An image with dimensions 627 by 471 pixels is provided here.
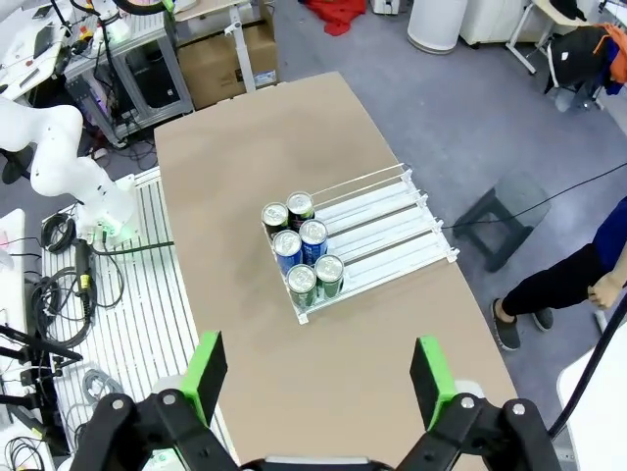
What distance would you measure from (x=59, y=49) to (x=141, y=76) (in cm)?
67.1

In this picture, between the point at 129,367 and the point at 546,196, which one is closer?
the point at 129,367

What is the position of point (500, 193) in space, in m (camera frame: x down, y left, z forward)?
(-0.216, -0.818, 1.381)

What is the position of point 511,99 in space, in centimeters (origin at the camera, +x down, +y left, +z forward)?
(-104.7, -145.5, 214.1)

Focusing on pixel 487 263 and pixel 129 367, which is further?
pixel 487 263

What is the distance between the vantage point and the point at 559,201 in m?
1.829

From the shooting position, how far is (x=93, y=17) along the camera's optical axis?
59.33 inches

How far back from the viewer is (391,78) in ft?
7.167

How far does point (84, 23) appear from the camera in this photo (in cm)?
149.7

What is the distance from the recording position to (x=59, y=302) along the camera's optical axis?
2.868 ft

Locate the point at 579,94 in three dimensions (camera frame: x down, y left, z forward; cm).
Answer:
(-117.7, -211.7, 204.1)

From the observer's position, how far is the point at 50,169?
0.620m

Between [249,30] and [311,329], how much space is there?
76.95 inches

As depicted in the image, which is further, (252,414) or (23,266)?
(23,266)

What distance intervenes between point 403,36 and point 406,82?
22.43 inches

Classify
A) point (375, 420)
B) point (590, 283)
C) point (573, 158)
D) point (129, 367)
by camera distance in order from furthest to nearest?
point (573, 158), point (590, 283), point (129, 367), point (375, 420)

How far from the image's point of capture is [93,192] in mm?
814

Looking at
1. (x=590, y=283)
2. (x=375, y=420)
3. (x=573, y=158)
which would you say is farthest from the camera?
(x=573, y=158)

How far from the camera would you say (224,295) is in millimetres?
752

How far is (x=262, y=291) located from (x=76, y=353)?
55.0 cm

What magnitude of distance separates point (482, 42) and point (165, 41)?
7.555ft

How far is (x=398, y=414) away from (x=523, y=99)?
2.494 metres

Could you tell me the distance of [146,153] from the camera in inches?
79.90
